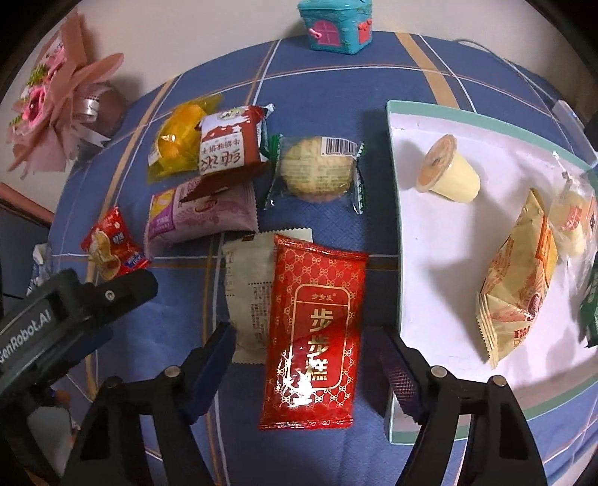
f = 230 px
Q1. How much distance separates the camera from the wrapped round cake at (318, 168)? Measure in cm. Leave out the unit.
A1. 14.4

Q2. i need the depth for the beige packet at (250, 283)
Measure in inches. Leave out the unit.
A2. 5.4

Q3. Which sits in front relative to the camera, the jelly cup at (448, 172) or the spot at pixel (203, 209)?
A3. jelly cup at (448, 172)

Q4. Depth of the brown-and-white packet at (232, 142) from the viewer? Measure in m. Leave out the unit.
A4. 0.131

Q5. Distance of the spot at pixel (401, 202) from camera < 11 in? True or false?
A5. True

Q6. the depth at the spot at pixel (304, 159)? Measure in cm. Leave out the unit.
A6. 14.7

